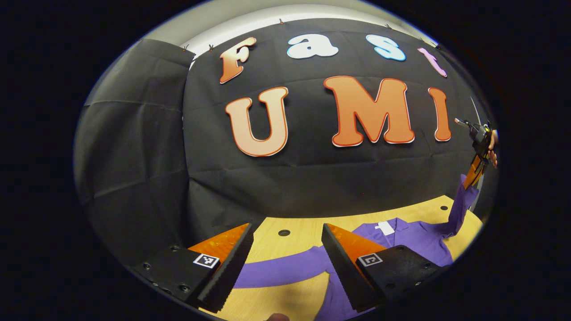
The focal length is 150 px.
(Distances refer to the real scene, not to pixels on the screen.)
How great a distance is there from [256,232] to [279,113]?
0.612 m

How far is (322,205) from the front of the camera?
25.70 inches

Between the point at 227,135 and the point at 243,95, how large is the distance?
0.796 feet

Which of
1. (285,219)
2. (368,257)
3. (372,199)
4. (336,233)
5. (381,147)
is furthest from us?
(285,219)

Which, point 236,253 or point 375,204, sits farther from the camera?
point 375,204

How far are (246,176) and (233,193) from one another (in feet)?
0.511

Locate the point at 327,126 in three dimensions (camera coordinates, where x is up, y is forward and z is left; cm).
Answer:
(16.7, 52.2, -16.4)

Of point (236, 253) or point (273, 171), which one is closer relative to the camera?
point (236, 253)

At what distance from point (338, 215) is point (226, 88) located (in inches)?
37.58

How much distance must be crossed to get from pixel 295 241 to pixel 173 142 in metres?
0.839

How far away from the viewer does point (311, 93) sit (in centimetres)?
49.7

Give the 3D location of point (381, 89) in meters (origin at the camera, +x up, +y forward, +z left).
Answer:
(0.344, 0.401, -0.386)

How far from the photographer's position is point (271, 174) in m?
0.661

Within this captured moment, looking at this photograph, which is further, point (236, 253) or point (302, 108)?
point (302, 108)

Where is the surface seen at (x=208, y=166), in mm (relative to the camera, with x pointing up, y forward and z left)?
(-12, 715, 432)

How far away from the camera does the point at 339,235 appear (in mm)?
116

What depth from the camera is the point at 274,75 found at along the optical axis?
1.716 ft

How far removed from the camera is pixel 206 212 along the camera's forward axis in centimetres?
74.0

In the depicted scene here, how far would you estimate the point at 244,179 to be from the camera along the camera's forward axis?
696 mm

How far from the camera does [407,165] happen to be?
17.57 inches

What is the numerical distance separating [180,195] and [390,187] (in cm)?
110.3

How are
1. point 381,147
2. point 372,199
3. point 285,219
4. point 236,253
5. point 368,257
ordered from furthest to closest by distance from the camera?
1. point 285,219
2. point 372,199
3. point 381,147
4. point 236,253
5. point 368,257

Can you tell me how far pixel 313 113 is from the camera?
52.1 cm
